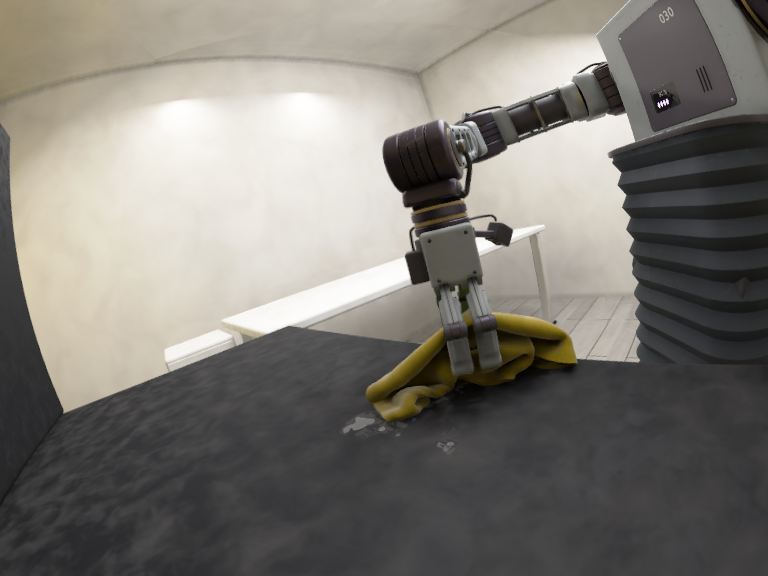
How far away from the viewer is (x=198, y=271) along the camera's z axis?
6.294ft

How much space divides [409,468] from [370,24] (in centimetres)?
288.6

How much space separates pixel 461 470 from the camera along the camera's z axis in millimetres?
236

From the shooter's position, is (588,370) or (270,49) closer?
(588,370)

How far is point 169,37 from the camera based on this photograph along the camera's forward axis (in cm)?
145.4

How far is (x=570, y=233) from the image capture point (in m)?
2.59

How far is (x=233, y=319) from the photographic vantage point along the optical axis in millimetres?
1538

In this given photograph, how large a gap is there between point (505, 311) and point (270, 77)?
112.08 inches

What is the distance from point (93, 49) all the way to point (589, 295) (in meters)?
4.17

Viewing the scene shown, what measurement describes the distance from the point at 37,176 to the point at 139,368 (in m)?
1.41

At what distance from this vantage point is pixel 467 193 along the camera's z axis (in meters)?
0.35

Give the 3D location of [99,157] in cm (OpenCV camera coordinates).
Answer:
(-178.4, -81.8, 148.1)

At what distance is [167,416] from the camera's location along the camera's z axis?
1.560ft

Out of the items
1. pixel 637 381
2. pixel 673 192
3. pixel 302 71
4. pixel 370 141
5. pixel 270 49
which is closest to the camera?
pixel 637 381

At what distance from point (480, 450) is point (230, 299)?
2.09 m

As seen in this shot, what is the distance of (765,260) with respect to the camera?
0.670ft

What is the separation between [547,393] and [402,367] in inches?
6.20

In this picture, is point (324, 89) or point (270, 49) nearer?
point (270, 49)

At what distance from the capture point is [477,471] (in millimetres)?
229

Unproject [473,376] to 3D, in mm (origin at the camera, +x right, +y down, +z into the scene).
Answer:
(102, 101, 369)

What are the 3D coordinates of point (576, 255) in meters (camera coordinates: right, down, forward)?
(1.669, -0.282, 2.602)

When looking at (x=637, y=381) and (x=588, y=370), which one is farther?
(x=588, y=370)

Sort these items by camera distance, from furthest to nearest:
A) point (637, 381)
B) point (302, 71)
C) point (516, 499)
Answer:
point (302, 71) → point (637, 381) → point (516, 499)
